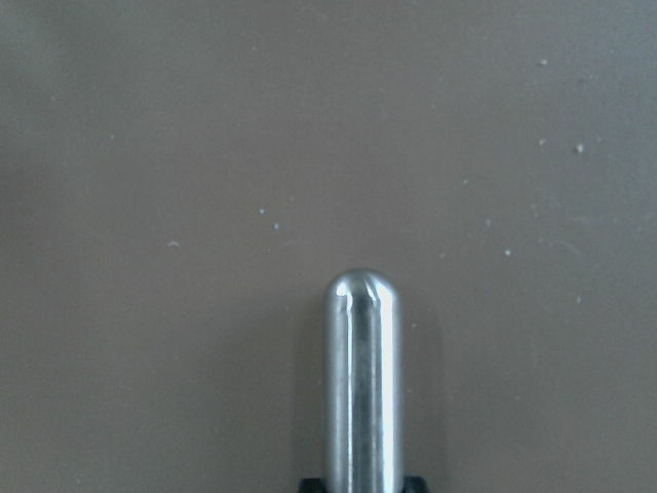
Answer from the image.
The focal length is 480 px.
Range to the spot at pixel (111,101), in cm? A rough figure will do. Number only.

17

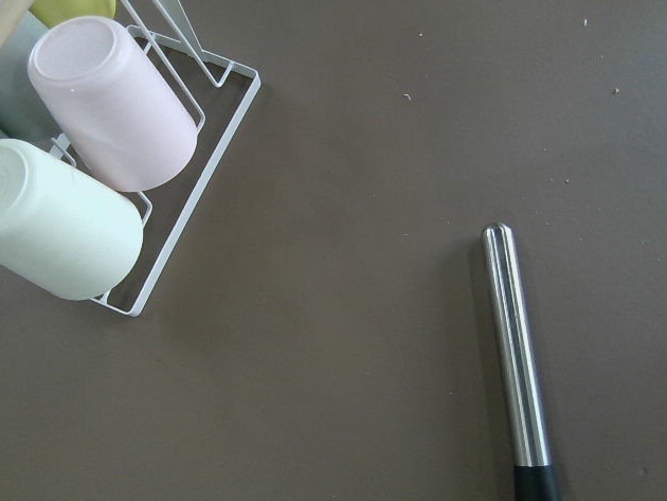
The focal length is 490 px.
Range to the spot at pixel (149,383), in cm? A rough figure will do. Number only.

37

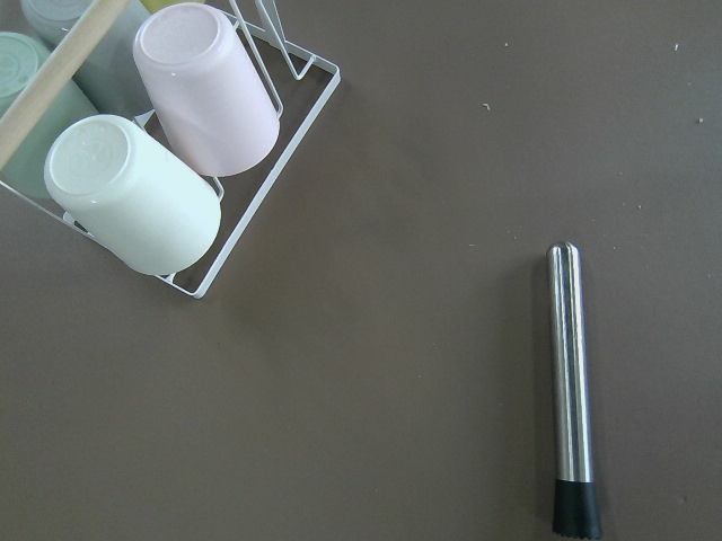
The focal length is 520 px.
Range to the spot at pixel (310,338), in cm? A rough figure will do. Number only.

41

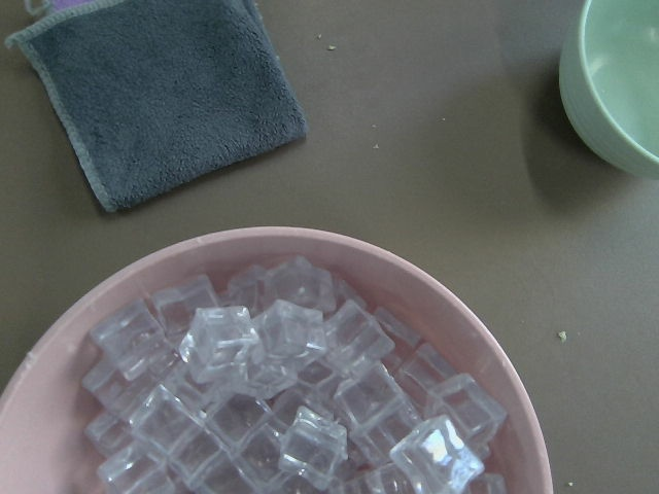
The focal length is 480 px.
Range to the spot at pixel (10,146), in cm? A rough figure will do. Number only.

27

